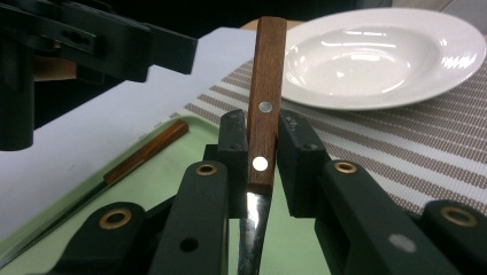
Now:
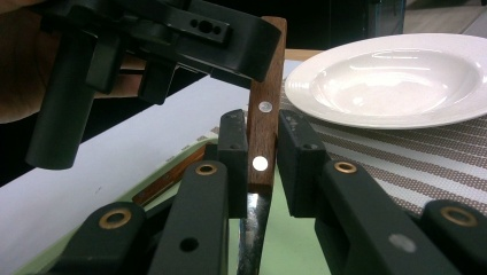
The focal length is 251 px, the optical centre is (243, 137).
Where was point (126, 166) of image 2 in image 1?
[97, 145]
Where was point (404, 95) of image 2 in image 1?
[371, 73]
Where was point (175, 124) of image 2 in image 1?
[147, 100]
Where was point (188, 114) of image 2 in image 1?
[161, 89]
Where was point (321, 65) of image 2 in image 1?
[293, 41]
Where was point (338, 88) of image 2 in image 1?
[309, 65]
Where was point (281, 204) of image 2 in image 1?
hidden
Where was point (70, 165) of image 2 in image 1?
[28, 149]
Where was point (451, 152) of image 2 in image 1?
[406, 130]
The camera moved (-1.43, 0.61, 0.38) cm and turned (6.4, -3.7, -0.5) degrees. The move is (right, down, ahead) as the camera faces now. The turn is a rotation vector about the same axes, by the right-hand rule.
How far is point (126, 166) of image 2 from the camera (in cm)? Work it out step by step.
Same point in image 1: (97, 145)
Lens distortion: small
With the camera's turn undone = (97, 145) rotated by (-6.4, 3.7, 0.5) degrees = (117, 171)
Parallax in x = 117 - 126 = -9 px, too small to triangulate
Estimated depth ~ 30.3 cm
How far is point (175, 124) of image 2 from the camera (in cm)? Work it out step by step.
Same point in image 1: (147, 100)
Lens distortion: small
With the camera's turn undone = (147, 100) rotated by (-6.4, 3.7, 0.5) degrees = (166, 128)
Parallax in x = 166 - 175 = -9 px, too small to triangulate
Estimated depth ~ 36.2 cm
